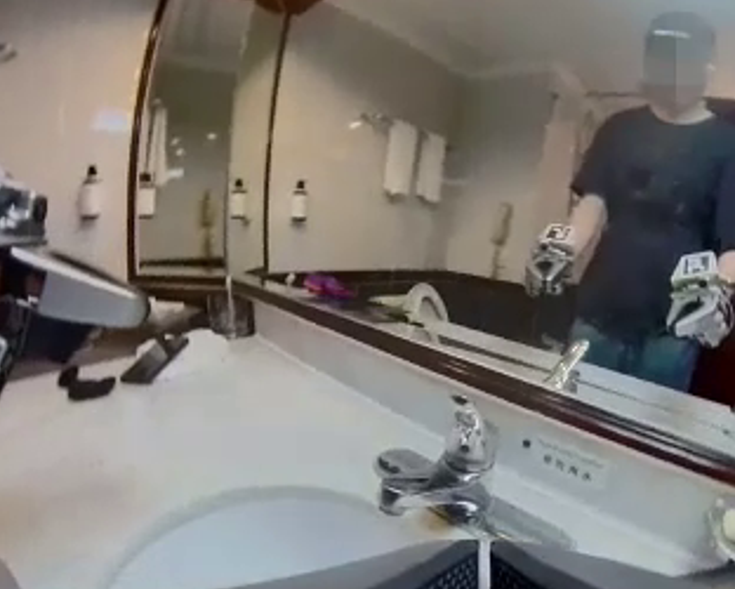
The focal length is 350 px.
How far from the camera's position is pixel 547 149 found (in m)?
1.622

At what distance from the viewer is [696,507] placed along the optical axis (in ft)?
0.654

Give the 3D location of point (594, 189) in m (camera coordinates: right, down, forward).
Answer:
(0.599, -0.320, 0.836)

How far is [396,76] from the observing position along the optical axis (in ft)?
5.440

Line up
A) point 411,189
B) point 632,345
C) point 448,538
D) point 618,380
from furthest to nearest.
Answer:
point 411,189 → point 632,345 → point 618,380 → point 448,538

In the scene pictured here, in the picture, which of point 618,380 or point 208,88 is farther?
point 208,88

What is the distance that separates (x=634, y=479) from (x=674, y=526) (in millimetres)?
71

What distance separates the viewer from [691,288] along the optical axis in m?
0.461

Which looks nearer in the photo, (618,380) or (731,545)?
(731,545)

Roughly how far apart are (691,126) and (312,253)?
1.443 metres

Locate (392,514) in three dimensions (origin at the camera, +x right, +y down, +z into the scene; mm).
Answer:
(10, 173, 250)

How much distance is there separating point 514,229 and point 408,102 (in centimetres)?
84.2

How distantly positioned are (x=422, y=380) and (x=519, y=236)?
4.956 ft

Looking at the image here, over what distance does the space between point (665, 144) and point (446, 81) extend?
1407mm

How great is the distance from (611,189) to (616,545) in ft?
2.894

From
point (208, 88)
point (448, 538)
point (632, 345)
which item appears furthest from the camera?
point (208, 88)

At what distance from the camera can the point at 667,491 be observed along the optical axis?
226 millimetres

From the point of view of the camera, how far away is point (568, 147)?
5.420 ft

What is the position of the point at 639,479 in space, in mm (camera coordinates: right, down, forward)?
(269, 187, 252)

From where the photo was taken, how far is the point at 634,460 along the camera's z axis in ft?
0.849

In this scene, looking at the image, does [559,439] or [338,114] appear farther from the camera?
[338,114]

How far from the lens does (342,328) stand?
643 mm

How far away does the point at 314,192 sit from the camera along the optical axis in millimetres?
1559
